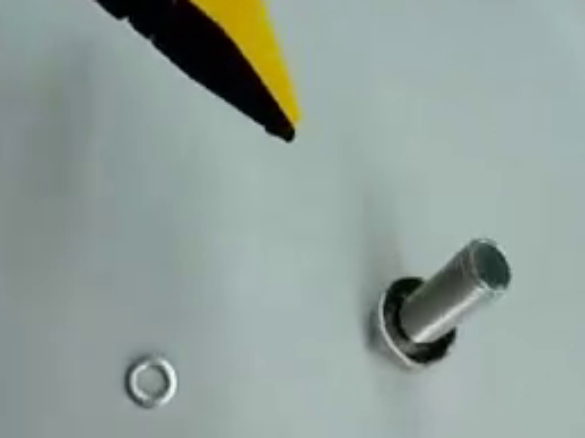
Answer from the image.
What's the distance from my viewpoint to the washer near (150,382) in cm? Tell me briefly.

16.0 cm or so.

Say how much deeper pixel (21,371) sits than pixel (261,14). Measure in cm. Tell me briefly.

My estimate is 3.1 cm.

30 cm — is the large bolt near (441,302) closer than that to the camera? True or false?

True.

